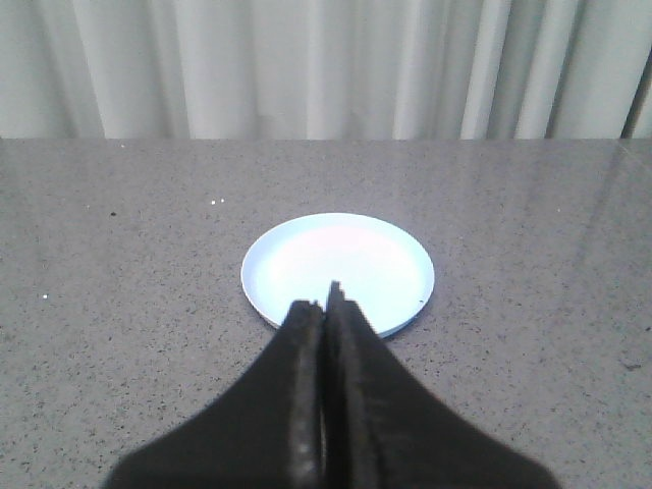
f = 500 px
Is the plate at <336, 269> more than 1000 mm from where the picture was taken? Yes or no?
no
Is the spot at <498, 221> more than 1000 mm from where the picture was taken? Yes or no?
no
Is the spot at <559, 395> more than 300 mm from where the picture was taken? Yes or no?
yes
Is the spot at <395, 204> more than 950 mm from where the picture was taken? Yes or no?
no
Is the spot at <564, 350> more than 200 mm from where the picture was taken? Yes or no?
yes
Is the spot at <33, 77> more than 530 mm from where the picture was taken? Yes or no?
yes
